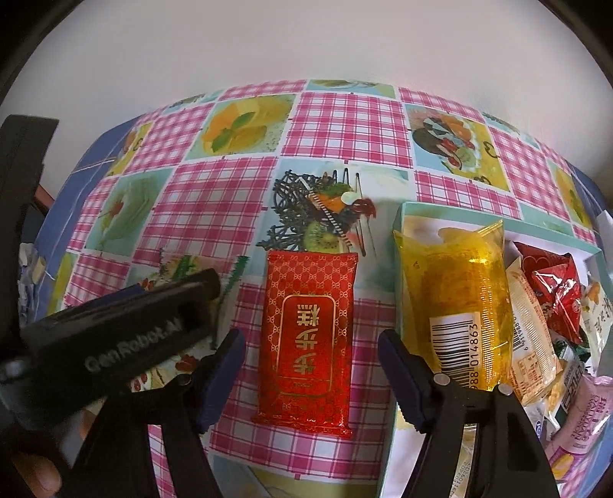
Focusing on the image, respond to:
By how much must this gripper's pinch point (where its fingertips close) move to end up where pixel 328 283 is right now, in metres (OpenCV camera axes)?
(0.010, -0.028, 0.015)

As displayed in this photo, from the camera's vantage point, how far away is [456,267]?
0.092 metres

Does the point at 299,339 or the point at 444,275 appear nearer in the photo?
the point at 444,275

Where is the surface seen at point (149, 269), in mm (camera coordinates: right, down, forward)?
(-141, -1, 172)

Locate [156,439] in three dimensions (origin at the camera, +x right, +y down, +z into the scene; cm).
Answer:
(-11.9, 13.1, 11.6)

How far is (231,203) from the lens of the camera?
187 mm

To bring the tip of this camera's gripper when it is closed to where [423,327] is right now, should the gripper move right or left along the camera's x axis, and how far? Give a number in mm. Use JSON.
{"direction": "right", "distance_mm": 50}

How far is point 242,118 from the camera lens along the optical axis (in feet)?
0.763

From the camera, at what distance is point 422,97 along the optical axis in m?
0.224

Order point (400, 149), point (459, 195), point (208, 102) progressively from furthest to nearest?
point (208, 102), point (400, 149), point (459, 195)

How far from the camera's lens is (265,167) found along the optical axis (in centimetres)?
19.8

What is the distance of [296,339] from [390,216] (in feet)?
0.371

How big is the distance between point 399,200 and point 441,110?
178 millimetres

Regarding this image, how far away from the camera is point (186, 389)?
0.064 metres

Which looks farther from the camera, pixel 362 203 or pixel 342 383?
pixel 362 203

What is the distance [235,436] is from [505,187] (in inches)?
12.87

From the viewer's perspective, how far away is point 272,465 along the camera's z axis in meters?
0.111

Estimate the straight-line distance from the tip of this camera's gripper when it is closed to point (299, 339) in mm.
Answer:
9

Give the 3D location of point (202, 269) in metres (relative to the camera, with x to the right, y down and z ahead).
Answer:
(-0.083, 0.000, 0.167)

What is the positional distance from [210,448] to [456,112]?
0.430 meters

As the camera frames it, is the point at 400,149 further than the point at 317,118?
No

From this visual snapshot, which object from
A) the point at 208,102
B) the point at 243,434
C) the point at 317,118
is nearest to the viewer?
the point at 243,434

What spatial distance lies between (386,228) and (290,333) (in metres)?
0.101

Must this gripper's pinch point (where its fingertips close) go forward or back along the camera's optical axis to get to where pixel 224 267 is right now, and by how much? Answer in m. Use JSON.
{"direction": "forward", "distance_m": 0.036}

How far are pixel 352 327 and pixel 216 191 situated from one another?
0.539 ft

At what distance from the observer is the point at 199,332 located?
73 mm

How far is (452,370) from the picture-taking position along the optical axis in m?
0.080
